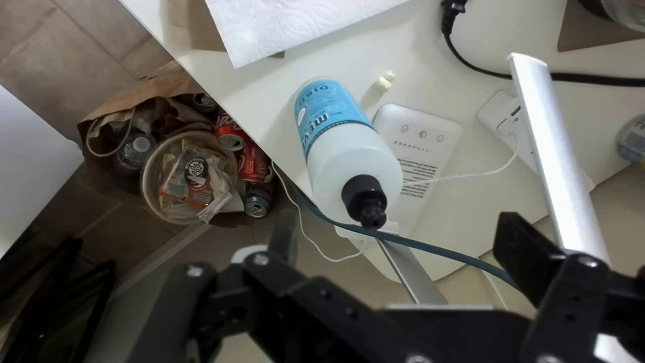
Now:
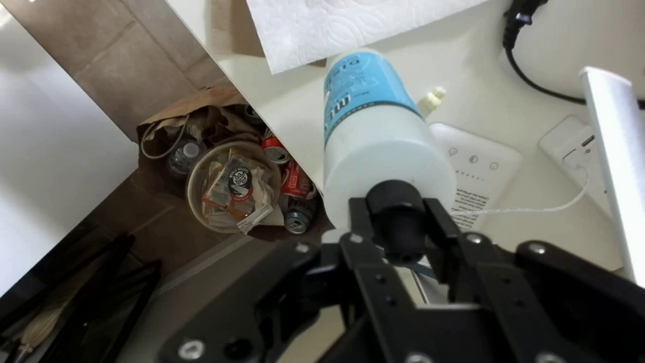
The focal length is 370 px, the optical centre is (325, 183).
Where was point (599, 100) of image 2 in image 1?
[523, 81]
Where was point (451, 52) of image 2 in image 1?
[398, 39]
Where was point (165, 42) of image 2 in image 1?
[92, 30]
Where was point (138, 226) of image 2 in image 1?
[85, 227]
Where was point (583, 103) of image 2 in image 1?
[510, 79]
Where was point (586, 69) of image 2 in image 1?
[512, 55]
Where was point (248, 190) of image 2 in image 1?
[205, 180]
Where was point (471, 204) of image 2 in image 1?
[423, 174]
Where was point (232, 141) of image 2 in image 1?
[184, 132]
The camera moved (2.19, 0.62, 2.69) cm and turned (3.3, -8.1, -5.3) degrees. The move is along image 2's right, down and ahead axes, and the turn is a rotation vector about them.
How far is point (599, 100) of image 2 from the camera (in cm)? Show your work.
Same point in image 1: (523, 81)
Lens distortion: small
With the camera's turn undone = (523, 81) rotated by (-3.3, 8.1, 5.3) degrees = (602, 118)
Parallax in y = 118 − 100 = 18 px
Pixels from centre = 118 − 183 = -65 px
Depth = (focal length × move down − pixels from centre × move ahead) ÷ parallax = (370 × 0.62 − (-65) × 2.69) ÷ 18 = (229.4 − (-174.85)) ÷ 18 = 404.25 ÷ 18 = 22.5 cm
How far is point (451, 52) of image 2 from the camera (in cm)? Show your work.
Same point in image 1: (398, 39)
Lens distortion: small
With the camera's turn undone = (398, 39) rotated by (-3.3, 8.1, 5.3) degrees = (465, 68)
Parallax in y = 68 − 52 = 16 px
Pixels from centre = 68 − 183 = -115 px
Depth = (focal length × move down − pixels from centre × move ahead) ÷ parallax = (370 × 0.62 − (-115) × 2.69) ÷ 16 = (229.4 − (-309.35)) ÷ 16 = 538.75 ÷ 16 = 33.7 cm
